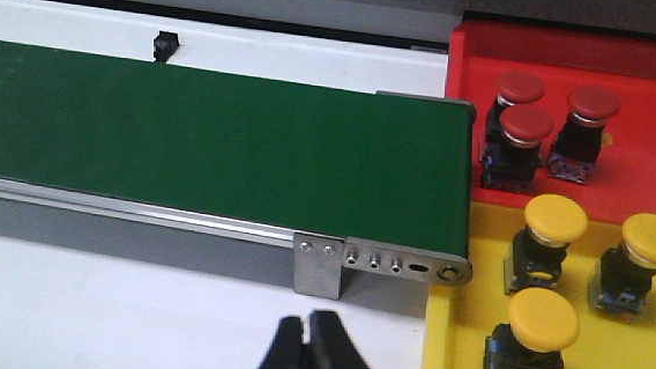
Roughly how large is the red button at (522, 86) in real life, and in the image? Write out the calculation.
True size ≈ 3.4 cm
Edges: (498, 86), (543, 86)
Apparent size = 543 - 498 = 45 px
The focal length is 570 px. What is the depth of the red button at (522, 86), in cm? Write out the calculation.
Distance = focal length * true size / apparent size = 570 * 3.4 / 45 = 43.1 cm
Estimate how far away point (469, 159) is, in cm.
41.1
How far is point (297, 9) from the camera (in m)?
0.622
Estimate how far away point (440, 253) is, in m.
0.351
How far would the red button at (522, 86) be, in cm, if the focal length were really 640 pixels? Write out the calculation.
Distance = focal length * true size / apparent size = 640 * 3.4 / 45 = 48.4 cm
